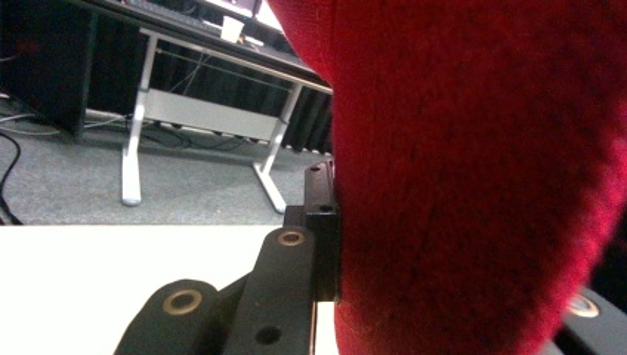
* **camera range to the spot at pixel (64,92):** 1.37 m.
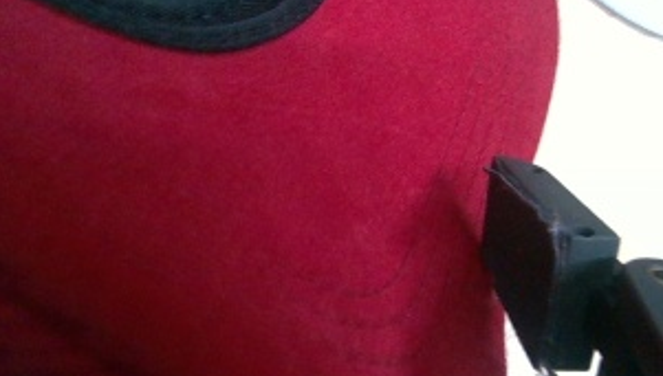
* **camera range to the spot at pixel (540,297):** 0.07 m.
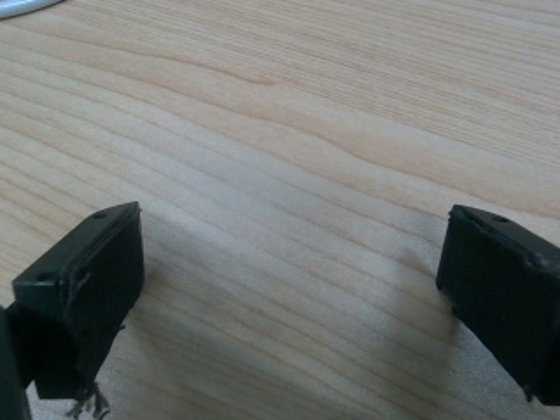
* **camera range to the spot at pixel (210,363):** 0.09 m.
